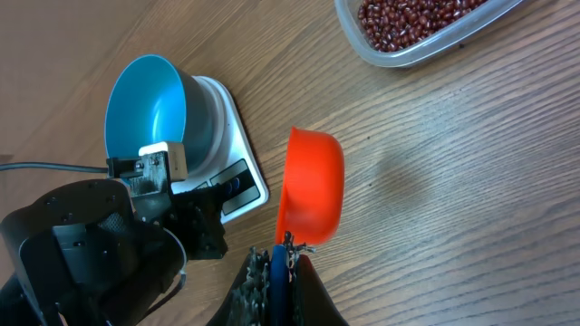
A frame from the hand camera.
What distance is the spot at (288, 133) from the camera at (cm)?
That's 37.3cm.
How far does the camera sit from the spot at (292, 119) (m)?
The spot at (292, 119) sits about 0.372m away.
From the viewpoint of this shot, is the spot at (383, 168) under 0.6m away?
Yes.
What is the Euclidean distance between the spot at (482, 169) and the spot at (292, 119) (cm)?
That's roughly 21.1cm.
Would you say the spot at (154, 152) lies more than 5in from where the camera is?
Yes.
